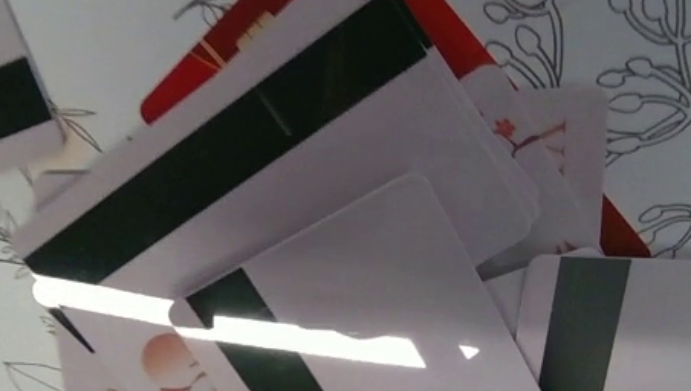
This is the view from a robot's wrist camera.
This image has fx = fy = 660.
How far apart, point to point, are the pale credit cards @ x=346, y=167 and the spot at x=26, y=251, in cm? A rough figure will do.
~7 cm
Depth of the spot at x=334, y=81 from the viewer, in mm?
Roughly 117 mm from the viewpoint.
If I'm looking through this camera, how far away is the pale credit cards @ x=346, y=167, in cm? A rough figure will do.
I'd estimate 12 cm.
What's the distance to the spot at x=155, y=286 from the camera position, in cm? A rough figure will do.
The camera is 13 cm from the spot at x=155, y=286.
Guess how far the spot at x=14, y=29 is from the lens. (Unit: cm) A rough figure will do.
Looks like 12 cm.
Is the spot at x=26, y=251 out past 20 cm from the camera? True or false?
False.
